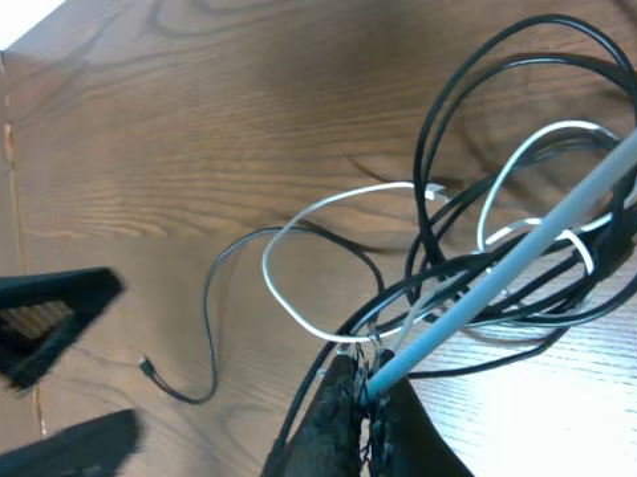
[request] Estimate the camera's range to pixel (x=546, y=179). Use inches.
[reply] About 10.0 inches from the camera.
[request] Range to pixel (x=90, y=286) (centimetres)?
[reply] Pixel (x=90, y=286) sits about 21.7 centimetres away.
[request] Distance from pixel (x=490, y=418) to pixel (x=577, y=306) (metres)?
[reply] That's roughly 0.105 metres.
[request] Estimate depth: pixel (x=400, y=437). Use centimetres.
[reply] I'd estimate 6.2 centimetres.
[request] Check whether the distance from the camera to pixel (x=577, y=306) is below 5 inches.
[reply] No
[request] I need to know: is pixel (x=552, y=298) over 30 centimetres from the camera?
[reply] No
